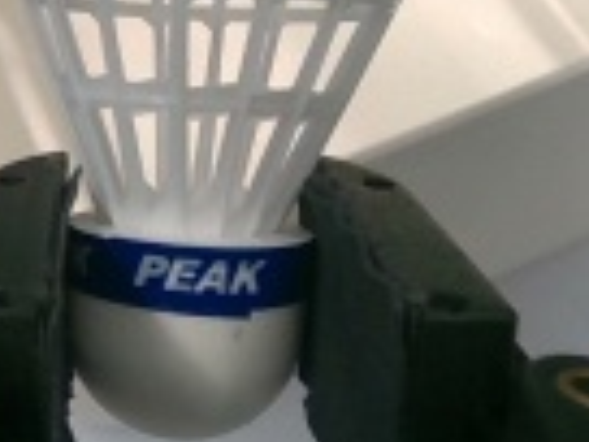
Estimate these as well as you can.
[request] How far away does the spot at (101, 84) sit from the point where this was shot?
[reply] 7.0 centimeters.
[request] Work out whether the spot at (231, 318) or the spot at (36, 110) is the more distant one.
[reply] The spot at (36, 110).
[request] How far away does the spot at (391, 353) sit from the point where this was shot?
[reply] 7.4 centimeters.
